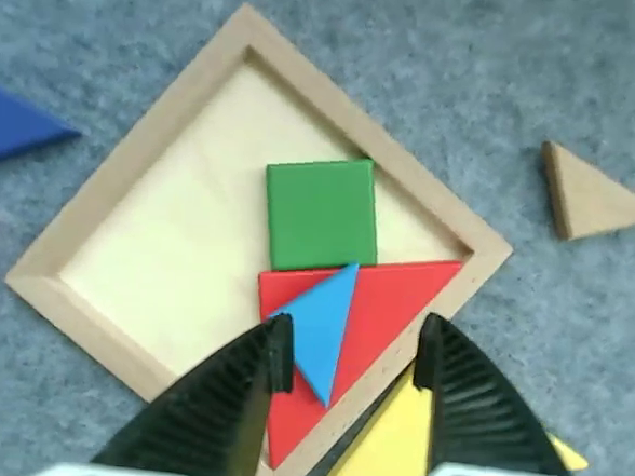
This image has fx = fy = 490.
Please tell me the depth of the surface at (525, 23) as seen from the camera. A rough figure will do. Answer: 16cm.
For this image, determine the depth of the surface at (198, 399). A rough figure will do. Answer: I'd say 9cm.
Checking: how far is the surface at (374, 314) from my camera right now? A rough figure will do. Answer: Somewhere near 16cm.
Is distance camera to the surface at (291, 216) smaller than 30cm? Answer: Yep
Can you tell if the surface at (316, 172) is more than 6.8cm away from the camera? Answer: Yep
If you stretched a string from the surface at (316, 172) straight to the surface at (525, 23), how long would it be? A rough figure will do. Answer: Close to 9cm.
